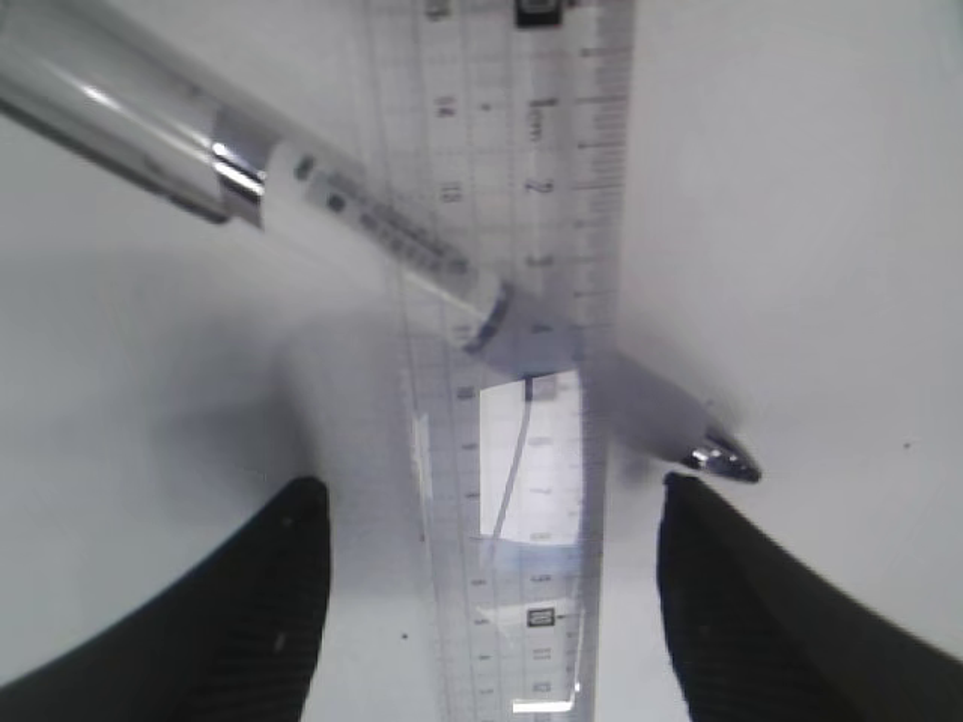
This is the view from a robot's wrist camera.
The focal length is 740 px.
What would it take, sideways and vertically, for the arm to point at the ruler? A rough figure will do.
The move is 0 cm left and 7 cm up.
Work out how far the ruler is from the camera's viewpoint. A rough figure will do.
10 cm from the camera.
